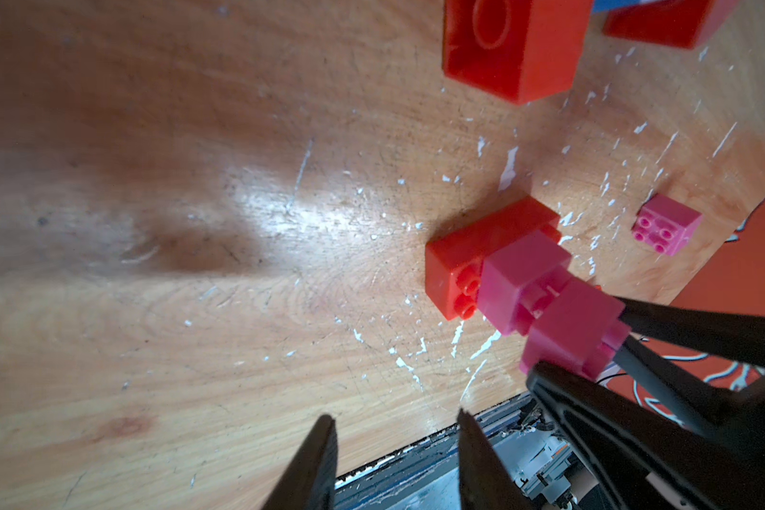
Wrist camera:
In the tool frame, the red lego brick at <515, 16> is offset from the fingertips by 2.8 cm to the right, 9.9 cm up and 2.4 cm forward.
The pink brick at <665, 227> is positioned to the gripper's right.
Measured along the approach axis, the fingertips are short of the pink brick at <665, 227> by 15.1 cm.
